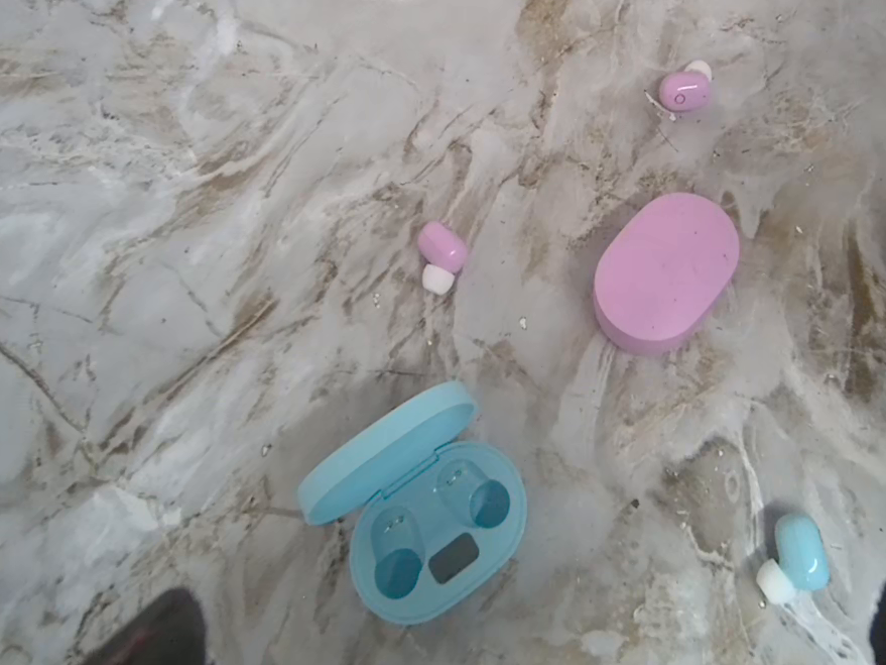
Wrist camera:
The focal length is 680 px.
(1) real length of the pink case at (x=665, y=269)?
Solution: 6.1 cm
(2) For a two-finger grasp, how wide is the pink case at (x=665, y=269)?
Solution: 4.1 cm
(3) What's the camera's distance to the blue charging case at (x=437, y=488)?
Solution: 22.2 cm
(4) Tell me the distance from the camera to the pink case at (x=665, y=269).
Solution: 23.9 cm
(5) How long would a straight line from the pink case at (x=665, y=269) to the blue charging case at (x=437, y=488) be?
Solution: 10.3 cm
